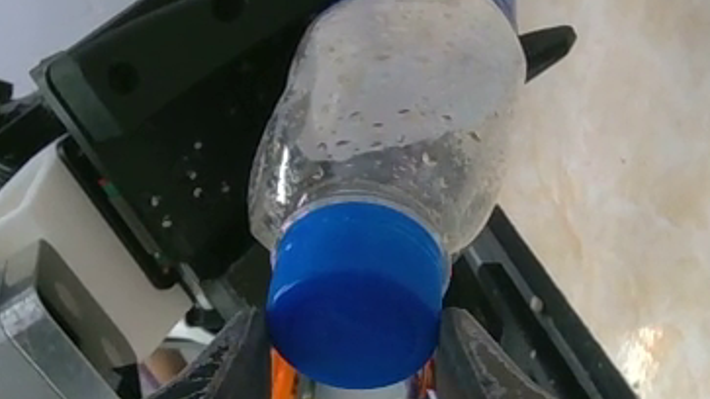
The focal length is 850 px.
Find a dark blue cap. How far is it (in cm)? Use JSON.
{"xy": [356, 296], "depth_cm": 13.5}
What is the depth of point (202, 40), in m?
0.207
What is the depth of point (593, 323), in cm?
36.9
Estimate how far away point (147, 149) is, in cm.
21.5
